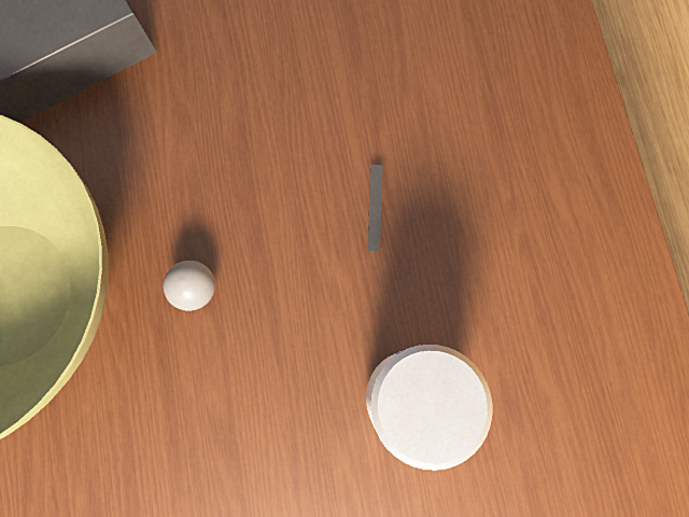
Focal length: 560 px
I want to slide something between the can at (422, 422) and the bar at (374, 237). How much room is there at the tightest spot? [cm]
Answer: 8.5 centimetres
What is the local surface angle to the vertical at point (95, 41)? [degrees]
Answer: 0 deg
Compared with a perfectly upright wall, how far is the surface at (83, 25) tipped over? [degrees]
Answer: 90 deg
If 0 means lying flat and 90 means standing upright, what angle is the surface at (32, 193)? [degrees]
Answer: 44 deg
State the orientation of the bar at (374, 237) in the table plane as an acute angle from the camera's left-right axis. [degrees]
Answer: 87 deg
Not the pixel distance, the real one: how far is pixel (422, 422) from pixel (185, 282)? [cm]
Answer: 20.6 centimetres
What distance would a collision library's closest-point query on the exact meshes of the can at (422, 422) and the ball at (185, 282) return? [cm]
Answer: 14.1 centimetres
